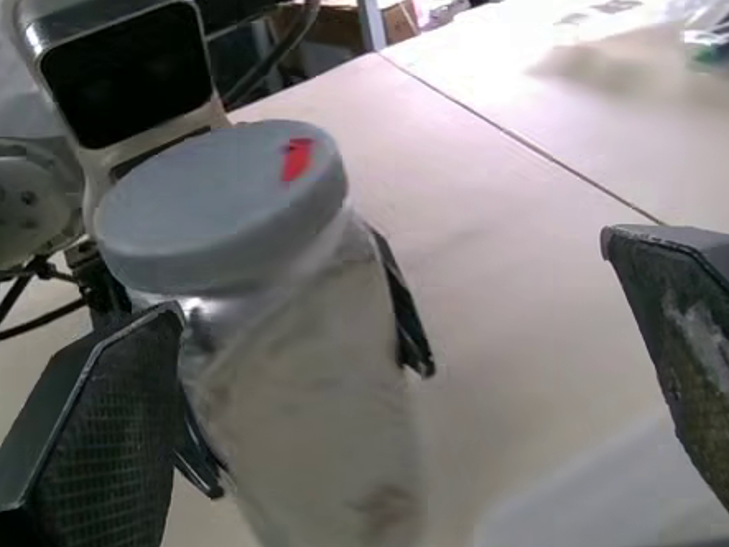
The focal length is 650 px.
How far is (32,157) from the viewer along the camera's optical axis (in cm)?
24.3

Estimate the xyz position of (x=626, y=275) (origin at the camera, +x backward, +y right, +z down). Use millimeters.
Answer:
(-100, 40, 0)

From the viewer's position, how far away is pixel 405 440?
5.64 inches

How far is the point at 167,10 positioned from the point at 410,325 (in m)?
0.095

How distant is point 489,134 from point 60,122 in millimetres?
393

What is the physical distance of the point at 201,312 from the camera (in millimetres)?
110

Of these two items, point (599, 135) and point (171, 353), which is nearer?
point (171, 353)

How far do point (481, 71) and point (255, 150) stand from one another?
515 mm

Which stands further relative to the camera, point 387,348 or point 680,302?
point 387,348

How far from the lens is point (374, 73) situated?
0.687m

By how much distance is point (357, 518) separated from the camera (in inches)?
5.54

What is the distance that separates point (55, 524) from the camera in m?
0.061

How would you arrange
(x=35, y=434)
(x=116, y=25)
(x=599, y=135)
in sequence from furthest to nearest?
1. (x=599, y=135)
2. (x=116, y=25)
3. (x=35, y=434)

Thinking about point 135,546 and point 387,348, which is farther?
point 387,348

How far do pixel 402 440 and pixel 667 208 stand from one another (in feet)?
0.955

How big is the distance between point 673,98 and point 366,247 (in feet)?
1.399

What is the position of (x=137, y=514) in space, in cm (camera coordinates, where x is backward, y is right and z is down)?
(-7.6, -2.7, 2.9)

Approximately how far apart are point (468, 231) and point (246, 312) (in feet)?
1.015

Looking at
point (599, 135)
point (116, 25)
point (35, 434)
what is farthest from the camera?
point (599, 135)

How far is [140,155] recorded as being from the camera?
0.181m

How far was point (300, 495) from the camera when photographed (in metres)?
0.134

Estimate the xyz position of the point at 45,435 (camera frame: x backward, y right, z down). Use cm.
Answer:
(-6.4, -3.2, 1.6)

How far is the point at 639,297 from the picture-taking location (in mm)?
95
